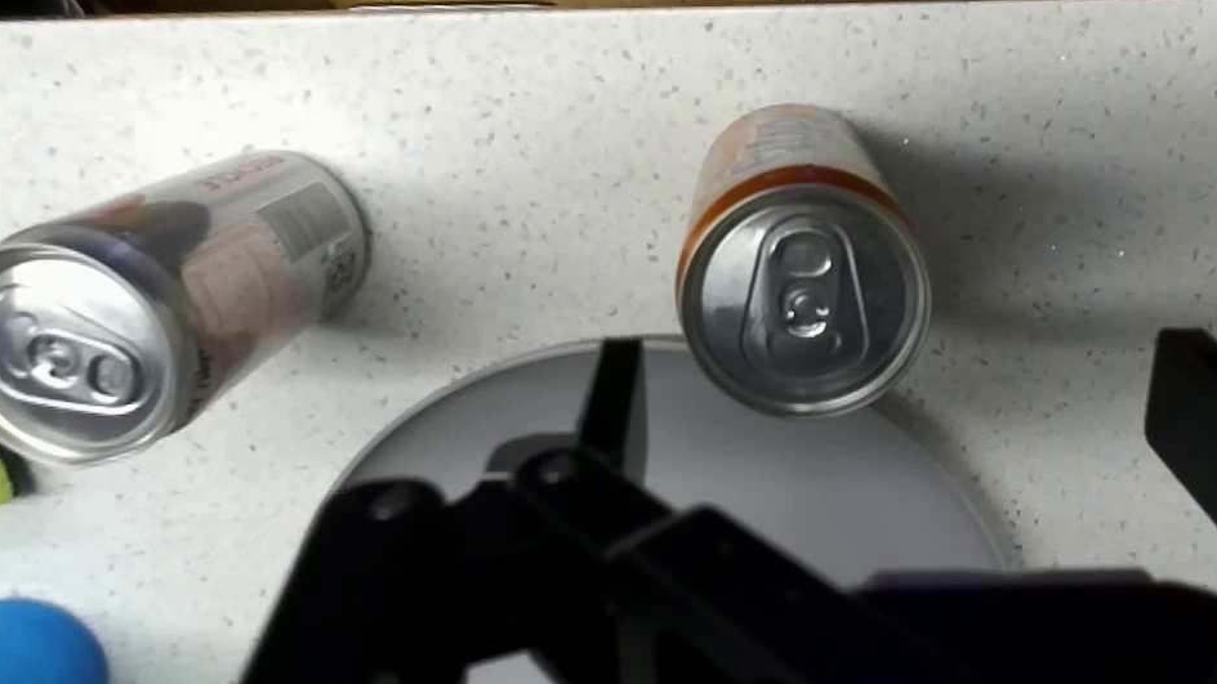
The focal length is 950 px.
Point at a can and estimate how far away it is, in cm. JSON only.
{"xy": [114, 316], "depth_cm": 20.9}
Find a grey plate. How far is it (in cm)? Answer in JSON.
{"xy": [830, 483], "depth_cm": 33.4}
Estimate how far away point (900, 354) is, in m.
0.21
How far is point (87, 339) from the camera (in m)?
0.21
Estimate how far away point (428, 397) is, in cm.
33.2
